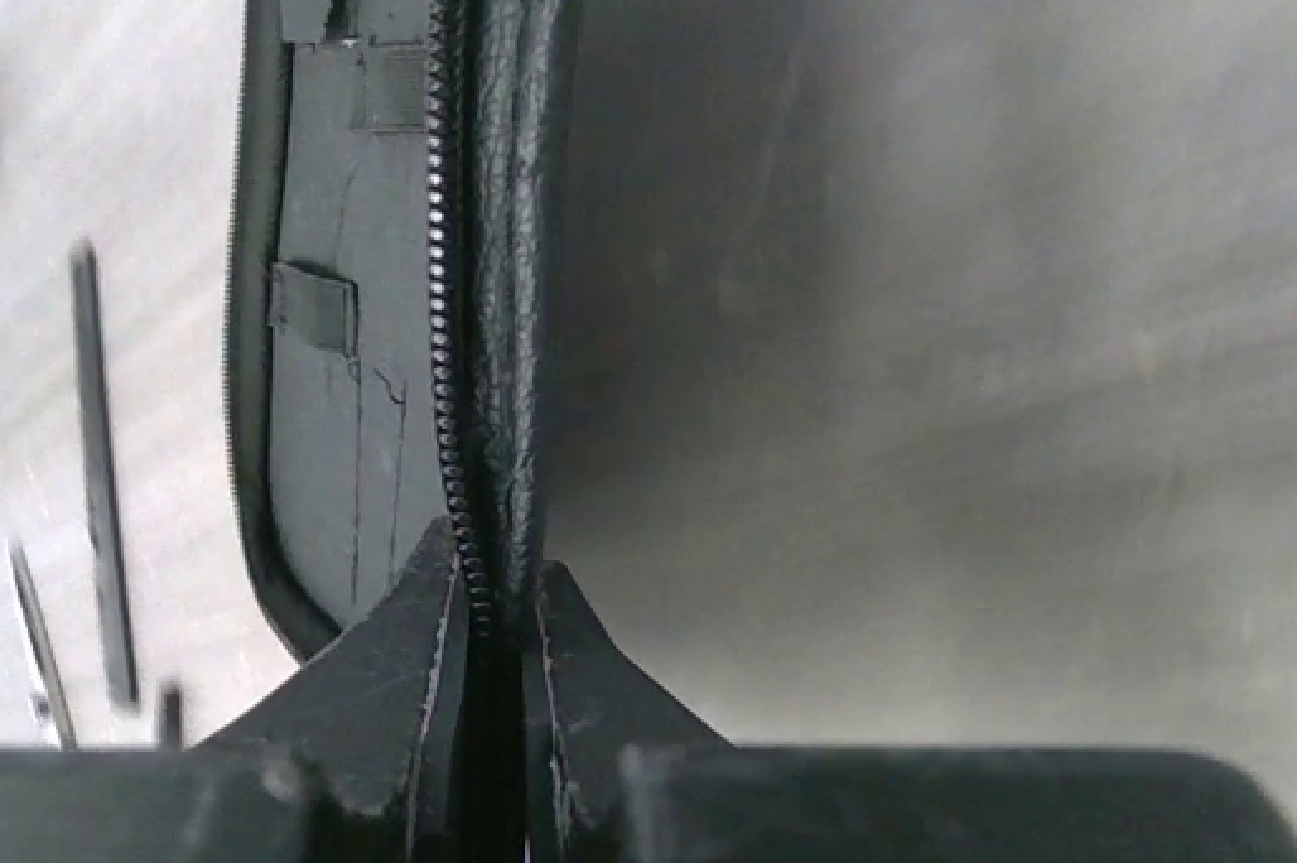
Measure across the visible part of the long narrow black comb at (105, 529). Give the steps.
True span ~ 17.3 cm
Edges: (78, 248), (123, 708)
Span in the image = sqrt((123 - 78)**2 + (708 - 248)**2) = 462 px
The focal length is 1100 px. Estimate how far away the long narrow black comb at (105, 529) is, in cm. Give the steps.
Distance = focal length * true span / span in the image = 1100 * 17.3 / 462 = 41.2 cm
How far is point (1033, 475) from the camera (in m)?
0.173
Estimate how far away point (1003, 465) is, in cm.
17.6
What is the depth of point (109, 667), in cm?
40.9
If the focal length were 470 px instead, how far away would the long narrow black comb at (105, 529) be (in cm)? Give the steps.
Distance = focal length * true span / span in the image = 470 * 17.3 / 462 = 17.6 cm
